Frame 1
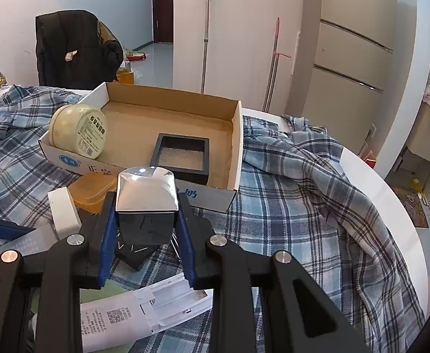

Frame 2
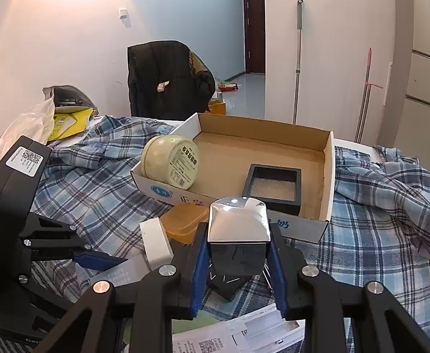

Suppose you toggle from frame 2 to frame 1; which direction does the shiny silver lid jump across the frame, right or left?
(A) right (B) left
B
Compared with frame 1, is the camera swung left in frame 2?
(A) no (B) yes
B
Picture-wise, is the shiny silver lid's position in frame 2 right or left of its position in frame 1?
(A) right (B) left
A
